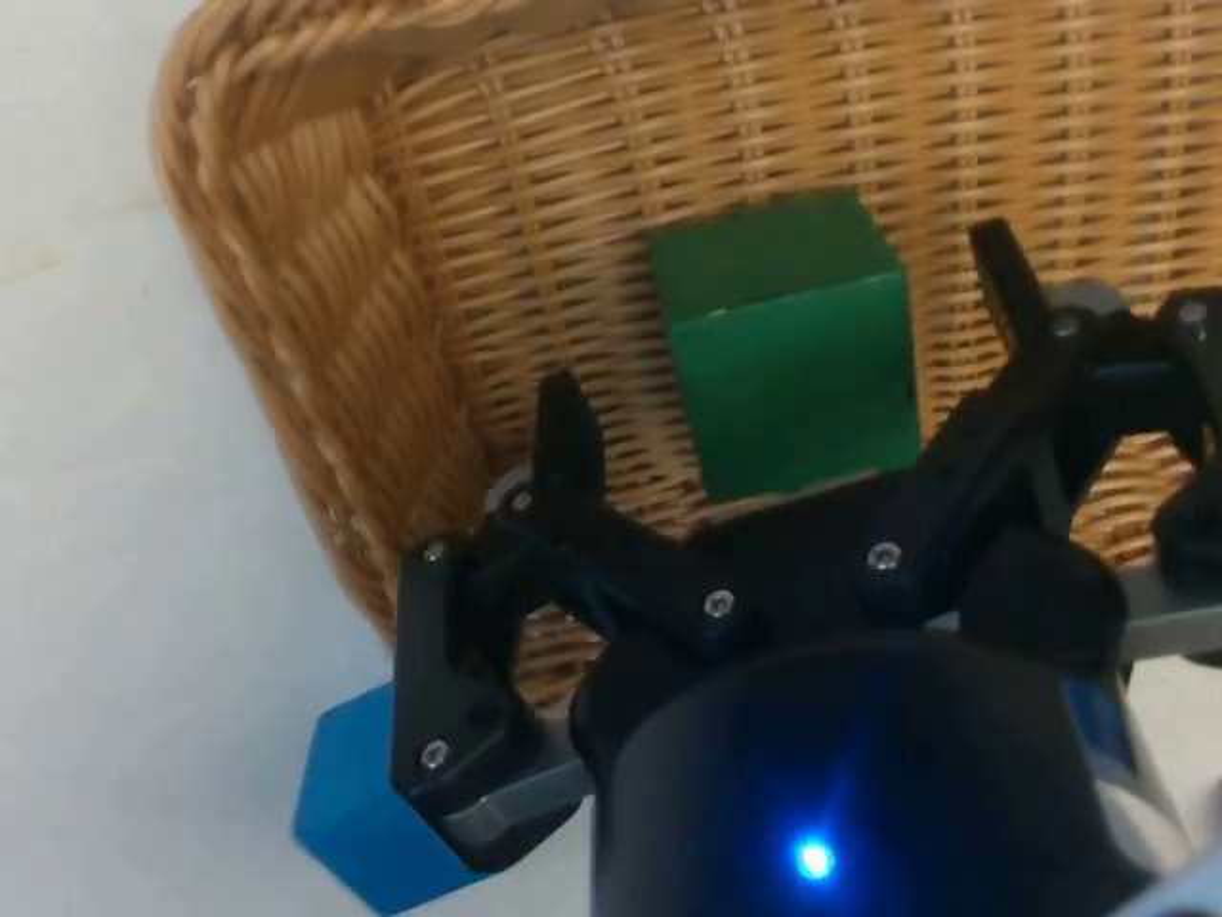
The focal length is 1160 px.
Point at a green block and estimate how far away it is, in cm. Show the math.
Pixel: (789, 342)
Opposite edges: (679, 372), (909, 317)
Size in the image = √((909 − 679)² + (372 − 317)²) = 236 px
True size ≈ 4.9 cm
Distance = focal length × true size / size in the image = 1160 × 4.9 / 236 = 24.1 cm
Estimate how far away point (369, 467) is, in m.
0.271
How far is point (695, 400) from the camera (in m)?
0.250
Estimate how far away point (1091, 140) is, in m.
0.278
